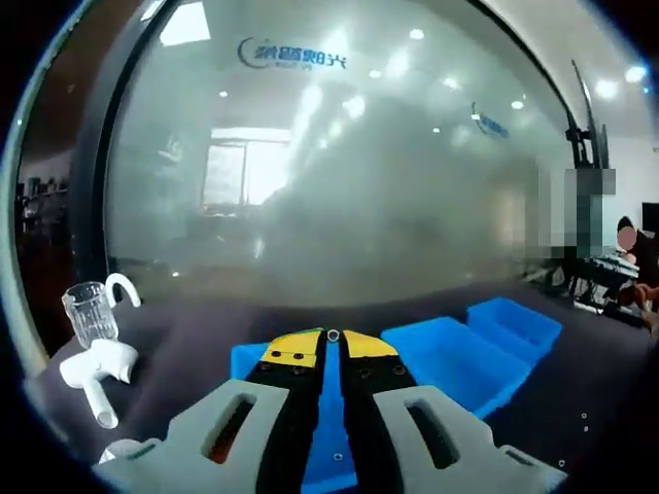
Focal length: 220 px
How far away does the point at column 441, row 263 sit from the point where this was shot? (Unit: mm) The depth is 516 mm.
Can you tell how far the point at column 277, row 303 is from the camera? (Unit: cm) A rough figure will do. Roughly 41 cm.
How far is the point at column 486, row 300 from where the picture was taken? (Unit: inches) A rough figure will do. Maybe 17 in.
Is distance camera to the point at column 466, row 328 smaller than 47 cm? yes
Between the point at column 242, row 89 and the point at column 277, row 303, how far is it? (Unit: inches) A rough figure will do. About 17 in, straight-line.
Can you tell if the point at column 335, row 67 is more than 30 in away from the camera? no
